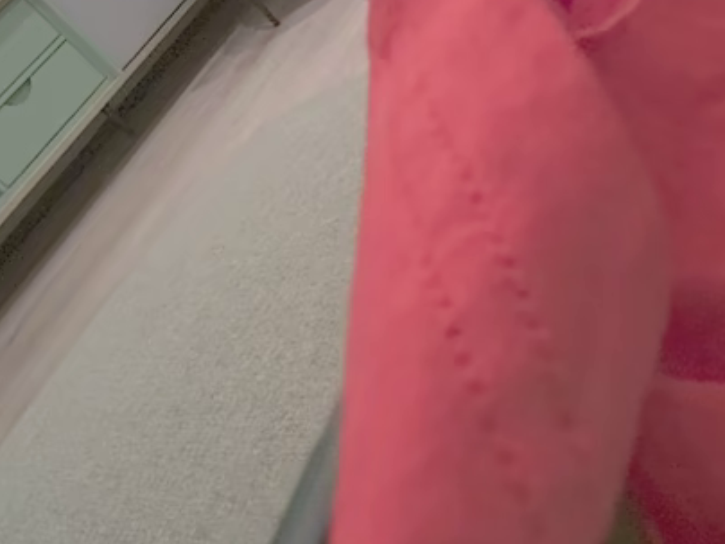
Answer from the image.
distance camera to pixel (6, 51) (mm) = 2178
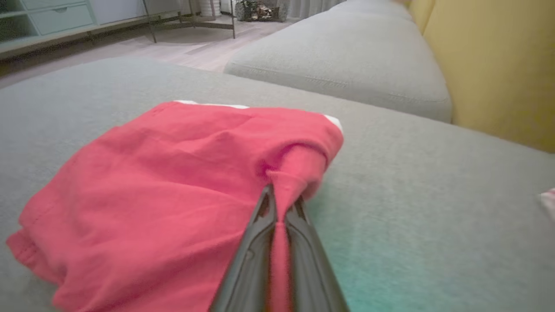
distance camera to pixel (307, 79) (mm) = 474
